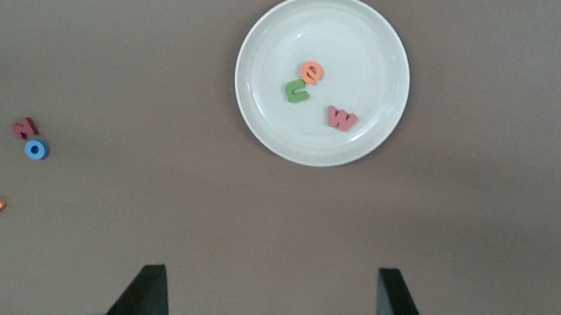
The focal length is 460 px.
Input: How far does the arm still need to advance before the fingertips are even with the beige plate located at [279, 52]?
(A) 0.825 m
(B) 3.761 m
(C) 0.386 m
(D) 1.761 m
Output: (C) 0.386 m
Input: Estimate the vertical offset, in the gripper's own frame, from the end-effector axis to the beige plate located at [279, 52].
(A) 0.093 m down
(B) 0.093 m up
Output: (B) 0.093 m up
